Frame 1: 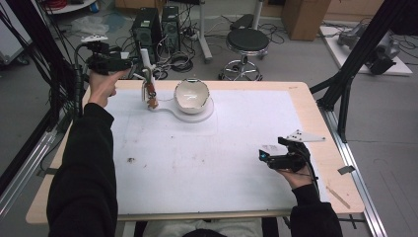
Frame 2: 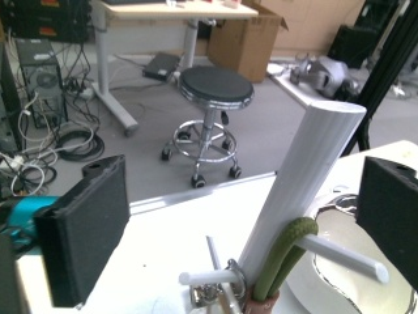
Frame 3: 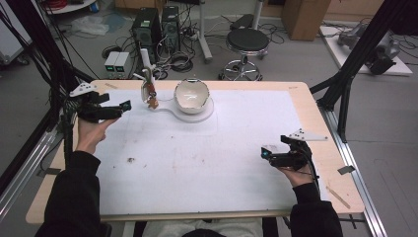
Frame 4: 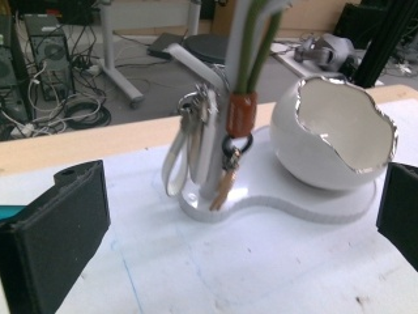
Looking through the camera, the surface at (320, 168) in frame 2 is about 4.6 inches away.
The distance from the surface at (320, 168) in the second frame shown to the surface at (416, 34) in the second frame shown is 53.1 inches.
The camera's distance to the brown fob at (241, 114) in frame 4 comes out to 8.0 inches.
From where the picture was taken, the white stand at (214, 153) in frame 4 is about 9.4 inches away.
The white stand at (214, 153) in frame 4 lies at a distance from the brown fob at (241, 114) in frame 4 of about 1.9 inches.
